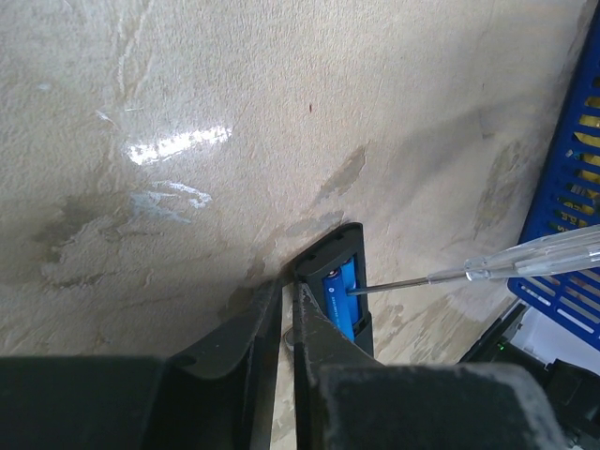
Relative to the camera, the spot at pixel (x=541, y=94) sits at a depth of 262 mm.
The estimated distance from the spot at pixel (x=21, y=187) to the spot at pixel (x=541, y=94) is 309 mm.
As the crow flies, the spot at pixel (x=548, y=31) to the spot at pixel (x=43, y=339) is 300 mm.
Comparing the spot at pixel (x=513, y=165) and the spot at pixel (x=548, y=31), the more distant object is the spot at pixel (x=513, y=165).
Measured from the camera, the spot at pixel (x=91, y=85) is 80 mm away.
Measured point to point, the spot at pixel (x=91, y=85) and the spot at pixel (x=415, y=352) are 309 mm apart.
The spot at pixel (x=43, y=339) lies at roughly 96 mm from the camera.
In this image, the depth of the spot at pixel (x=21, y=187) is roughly 79 mm.
